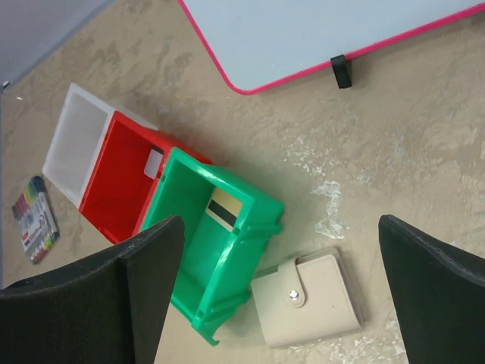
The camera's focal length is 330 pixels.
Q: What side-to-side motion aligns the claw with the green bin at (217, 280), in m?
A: left 0.060
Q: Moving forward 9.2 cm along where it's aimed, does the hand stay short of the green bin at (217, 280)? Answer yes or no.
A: No
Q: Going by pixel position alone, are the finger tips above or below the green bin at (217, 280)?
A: Above
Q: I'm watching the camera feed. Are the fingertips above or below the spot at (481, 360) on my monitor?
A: Above
